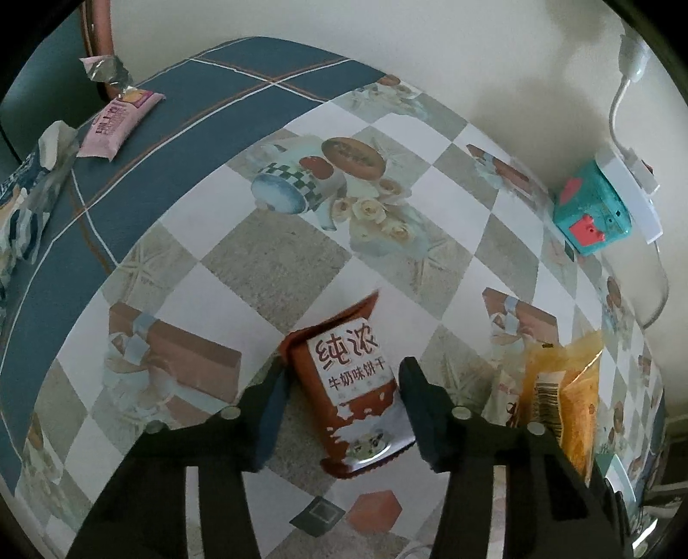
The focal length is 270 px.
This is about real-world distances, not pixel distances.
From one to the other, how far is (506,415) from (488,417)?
0.040 ft

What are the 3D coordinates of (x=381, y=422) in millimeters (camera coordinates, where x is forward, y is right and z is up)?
(104, 17, -54)

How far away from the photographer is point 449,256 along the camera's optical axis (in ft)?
0.558

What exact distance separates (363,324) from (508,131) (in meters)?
0.314

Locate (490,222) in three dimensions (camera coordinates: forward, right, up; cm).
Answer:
(19.2, 12.4, 6.1)

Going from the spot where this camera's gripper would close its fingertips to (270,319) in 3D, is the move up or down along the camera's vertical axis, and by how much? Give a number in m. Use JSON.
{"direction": "up", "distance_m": 0.022}

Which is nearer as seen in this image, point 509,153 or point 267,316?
point 267,316

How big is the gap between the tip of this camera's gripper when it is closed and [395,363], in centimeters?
3.0

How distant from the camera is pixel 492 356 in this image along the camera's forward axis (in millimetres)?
153

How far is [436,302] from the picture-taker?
0.156 metres

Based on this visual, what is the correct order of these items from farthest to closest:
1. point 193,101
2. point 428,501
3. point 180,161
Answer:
point 193,101, point 180,161, point 428,501

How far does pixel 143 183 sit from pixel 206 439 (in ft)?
0.610

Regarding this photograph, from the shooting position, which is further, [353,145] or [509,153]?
[509,153]

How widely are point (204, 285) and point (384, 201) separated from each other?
128mm

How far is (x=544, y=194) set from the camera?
0.786 ft

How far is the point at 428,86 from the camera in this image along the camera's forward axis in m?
0.248

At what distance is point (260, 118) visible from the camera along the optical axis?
18.4 centimetres

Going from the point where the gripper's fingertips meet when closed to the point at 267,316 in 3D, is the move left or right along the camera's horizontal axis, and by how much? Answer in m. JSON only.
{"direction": "left", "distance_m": 0.039}

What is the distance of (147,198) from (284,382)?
15.9 cm

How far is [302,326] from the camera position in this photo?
0.136 metres

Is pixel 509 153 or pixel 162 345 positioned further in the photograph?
pixel 509 153

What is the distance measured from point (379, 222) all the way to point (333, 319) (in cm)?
8.2

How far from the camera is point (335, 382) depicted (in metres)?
0.106

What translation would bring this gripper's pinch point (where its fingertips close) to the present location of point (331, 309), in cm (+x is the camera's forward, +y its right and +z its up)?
(1.2, -0.6, 2.7)

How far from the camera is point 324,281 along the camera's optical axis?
5.77 inches

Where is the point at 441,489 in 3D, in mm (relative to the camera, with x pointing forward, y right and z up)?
(119, 59, -115)

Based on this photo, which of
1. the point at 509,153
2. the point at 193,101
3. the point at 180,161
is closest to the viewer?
the point at 180,161
